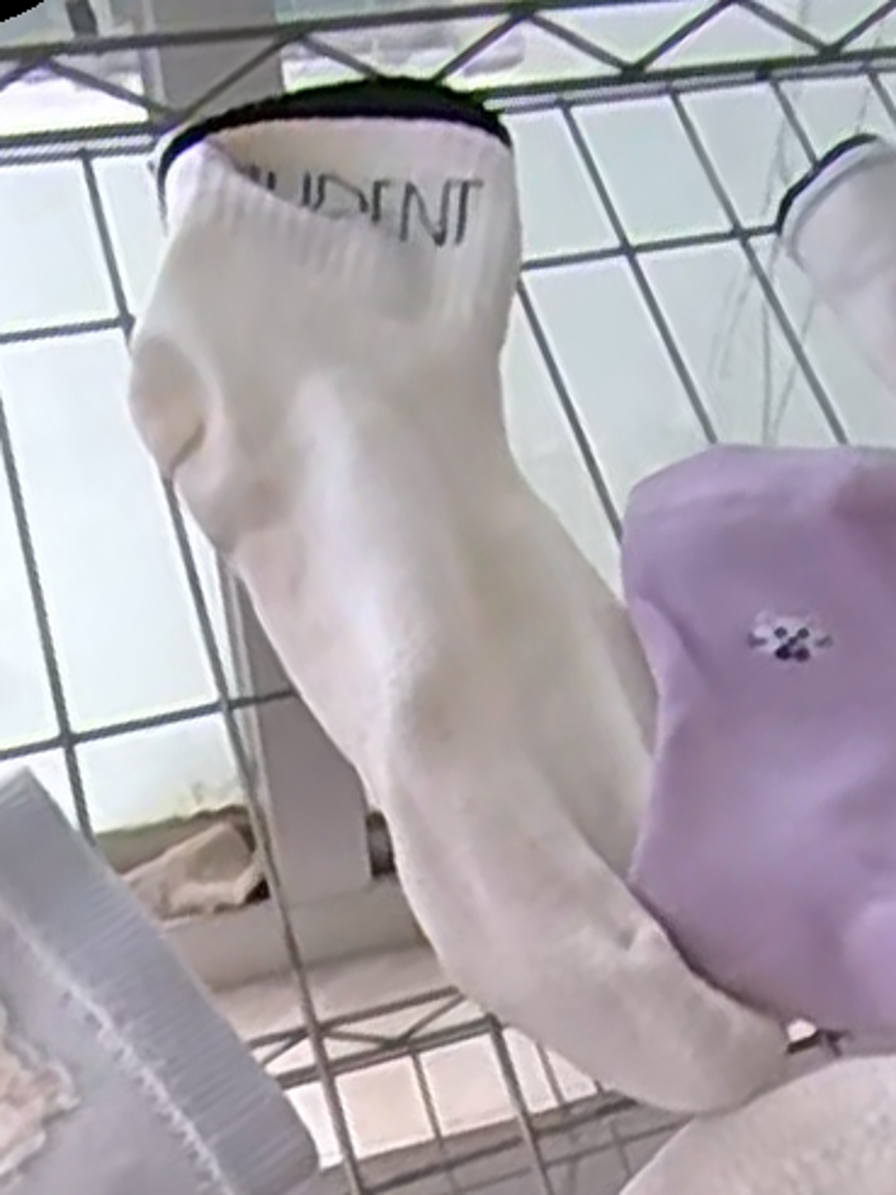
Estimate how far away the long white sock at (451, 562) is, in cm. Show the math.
Edge pixels: (296, 90), (606, 1086)
Physical size: about 21.3 cm
Apparent size = sqrt((606 - 296)^2 + (1086 - 90)^2) = 1043 px
Focal length: about 1610 px
Distance from the camera = focal length * physical size / apparent size = 1610 * 21.3 / 1043 = 32.9 cm
